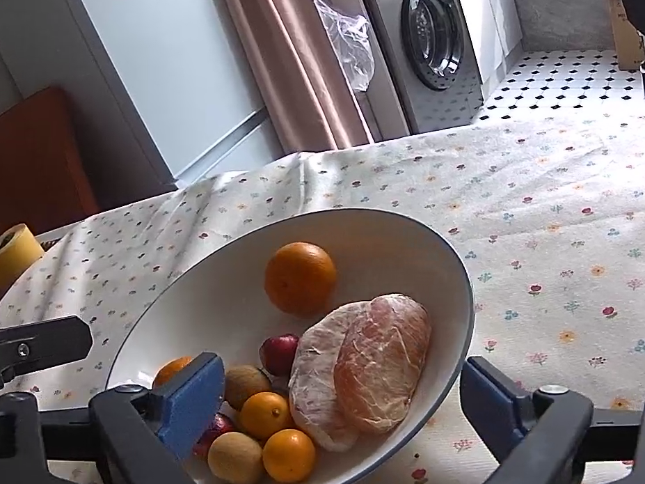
Sliding the red fruit at column 276, row 352 over to the yellow tape roll would move it in the image in this vertical direction: up.
To place the yellow tape roll at the bowl at column 218, row 308, the robot would have to move it horizontally to the right in the image.
To get to the spot where the bowl at column 218, row 308 is, the red fruit at column 276, row 352 should go, by the camera's axes, 1.8 in to the left, 0.6 in up and 2.5 in forward.
the small orange at column 299, row 277 is the destination; in depth from the camera, the yellow tape roll goes closer
Toward the red fruit at column 276, row 352, the small orange at column 299, row 277 must move in the image in this vertical direction: down.
If the yellow tape roll were picked up and set down at the small orange at column 299, row 277, it would have traveled across the image to the right.
